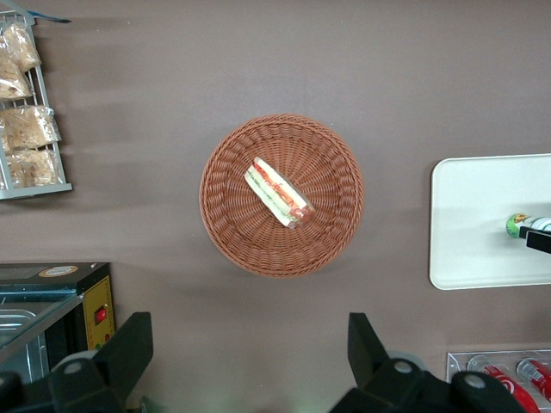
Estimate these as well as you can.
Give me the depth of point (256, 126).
55.8 cm
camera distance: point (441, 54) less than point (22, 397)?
No
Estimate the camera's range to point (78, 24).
56.7 cm
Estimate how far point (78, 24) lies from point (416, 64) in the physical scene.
58.9 cm
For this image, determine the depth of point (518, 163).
61.7 cm
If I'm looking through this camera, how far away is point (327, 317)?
66.2 cm
